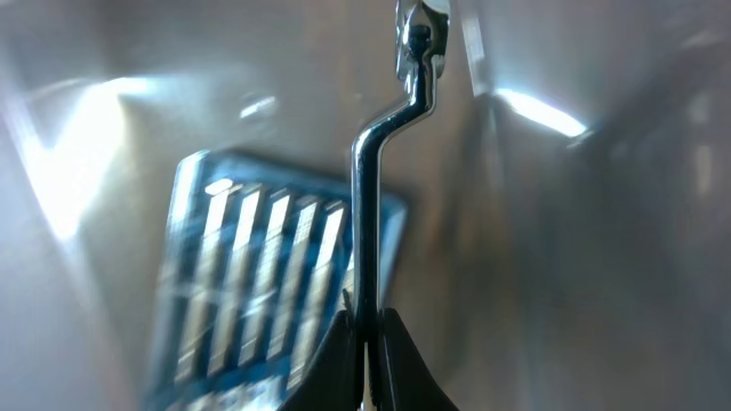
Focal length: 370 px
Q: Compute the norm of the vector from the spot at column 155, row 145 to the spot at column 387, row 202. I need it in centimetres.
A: 8.8 centimetres
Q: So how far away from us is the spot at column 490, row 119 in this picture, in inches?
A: 5.6 inches
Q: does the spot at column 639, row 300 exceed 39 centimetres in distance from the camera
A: no
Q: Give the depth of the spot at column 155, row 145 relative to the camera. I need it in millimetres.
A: 134 millimetres
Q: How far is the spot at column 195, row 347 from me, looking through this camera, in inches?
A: 5.7 inches
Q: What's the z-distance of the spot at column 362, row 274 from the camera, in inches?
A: 3.5 inches
